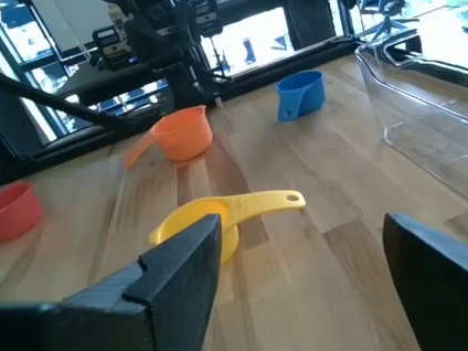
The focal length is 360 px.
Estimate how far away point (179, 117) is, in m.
0.569
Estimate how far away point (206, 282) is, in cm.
8.7
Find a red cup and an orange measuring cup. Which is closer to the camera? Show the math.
Red cup: at (7, 214), depth ≈ 46.2 cm
Orange measuring cup: at (181, 133), depth ≈ 51.2 cm
Depths: 46.2 < 51.2
Closer to the camera: red cup
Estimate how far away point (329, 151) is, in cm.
43.9
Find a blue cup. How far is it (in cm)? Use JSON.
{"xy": [301, 87], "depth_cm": 51.6}
